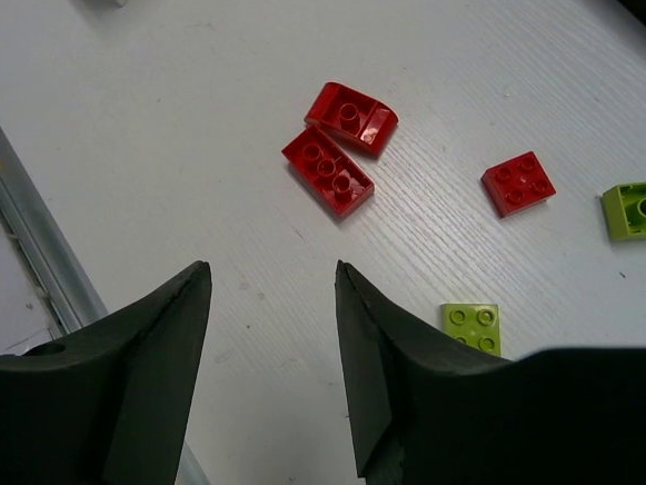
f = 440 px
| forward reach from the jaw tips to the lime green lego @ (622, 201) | 9.5cm. |
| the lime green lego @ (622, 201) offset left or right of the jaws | Right by 20.6cm. |
